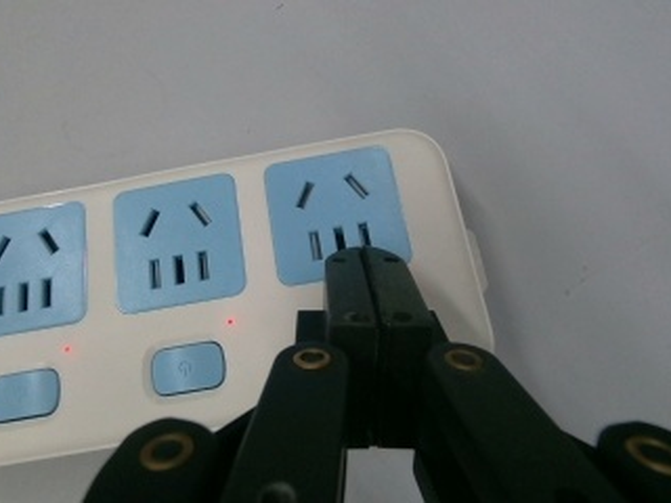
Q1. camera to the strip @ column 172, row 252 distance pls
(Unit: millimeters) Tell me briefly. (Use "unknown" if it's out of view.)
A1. Roughly 117 mm.

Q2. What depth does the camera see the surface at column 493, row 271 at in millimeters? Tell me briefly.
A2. Depth: 143 mm.

